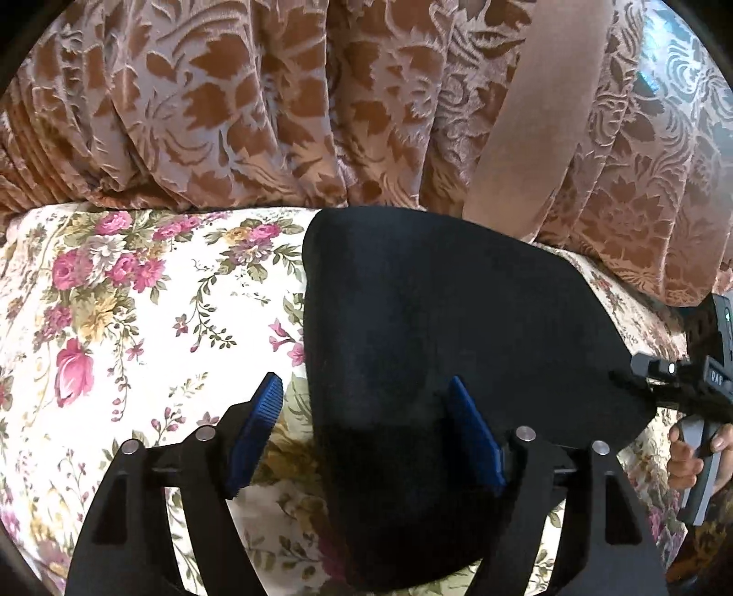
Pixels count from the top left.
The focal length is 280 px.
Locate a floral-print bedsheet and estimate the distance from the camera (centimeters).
[137, 321], 17.1 cm
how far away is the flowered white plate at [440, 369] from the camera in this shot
No flowered white plate in view, so I can't say.
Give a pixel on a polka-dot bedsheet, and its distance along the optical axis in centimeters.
There isn't a polka-dot bedsheet in this view.
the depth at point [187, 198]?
26.2 cm
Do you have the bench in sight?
no
